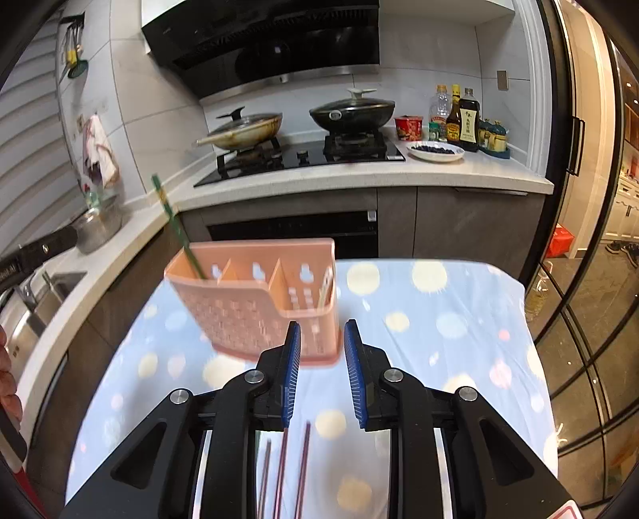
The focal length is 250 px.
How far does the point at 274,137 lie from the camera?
3.202ft

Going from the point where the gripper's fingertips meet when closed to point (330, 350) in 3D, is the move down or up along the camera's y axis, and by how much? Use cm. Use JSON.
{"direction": "down", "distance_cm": 6.0}

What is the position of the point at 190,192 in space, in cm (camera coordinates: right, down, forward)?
(-47.7, -28.0, 78.8)

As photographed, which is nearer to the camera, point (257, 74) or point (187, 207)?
point (187, 207)

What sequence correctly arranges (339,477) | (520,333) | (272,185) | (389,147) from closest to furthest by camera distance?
1. (339,477)
2. (520,333)
3. (272,185)
4. (389,147)

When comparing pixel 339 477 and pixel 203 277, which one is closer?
pixel 339 477

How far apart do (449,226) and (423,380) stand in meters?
0.603

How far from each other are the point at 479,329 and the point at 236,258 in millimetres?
339

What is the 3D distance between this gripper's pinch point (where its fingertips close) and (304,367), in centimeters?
19.0

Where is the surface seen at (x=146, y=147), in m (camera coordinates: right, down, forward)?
(-0.677, -0.470, 0.697)

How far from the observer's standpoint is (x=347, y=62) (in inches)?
31.15

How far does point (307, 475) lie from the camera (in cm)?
18.9

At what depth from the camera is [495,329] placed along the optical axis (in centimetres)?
28.6

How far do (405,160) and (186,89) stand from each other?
3.576ft

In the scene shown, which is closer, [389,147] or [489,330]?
[489,330]

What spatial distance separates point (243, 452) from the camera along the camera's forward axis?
4.7 centimetres

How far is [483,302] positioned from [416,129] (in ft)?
2.849

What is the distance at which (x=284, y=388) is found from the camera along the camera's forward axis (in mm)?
75

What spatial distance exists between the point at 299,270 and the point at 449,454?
0.237 meters

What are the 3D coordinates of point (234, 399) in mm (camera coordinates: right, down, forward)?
(-27, 40, 65)

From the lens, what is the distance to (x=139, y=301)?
59.7cm

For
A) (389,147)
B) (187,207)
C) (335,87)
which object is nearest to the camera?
(187,207)

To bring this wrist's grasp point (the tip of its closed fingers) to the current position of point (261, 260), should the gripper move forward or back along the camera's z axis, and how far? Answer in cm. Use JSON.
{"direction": "forward", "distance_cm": 14.5}

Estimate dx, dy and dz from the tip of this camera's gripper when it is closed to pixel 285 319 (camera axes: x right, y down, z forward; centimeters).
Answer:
(-3.6, 1.3, 10.8)

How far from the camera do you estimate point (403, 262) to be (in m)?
0.393

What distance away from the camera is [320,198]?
0.711 m

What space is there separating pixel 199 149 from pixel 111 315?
0.931 meters
